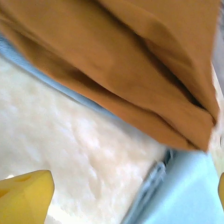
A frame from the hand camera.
Input: How much do I need to move up or down, in my own frame, to center the gripper on the trousers at (193,191) in centimetres?
Output: Should be 17.3 centimetres down.
Input: In which lateral direction, left or right, does the trousers at (193,191) sit relative to the gripper?
Output: Hmm, right.
Input: How far is it, along the gripper's heading, from the fingertips to the trousers at (193,191) in centimetres?
Output: 14.3 centimetres.
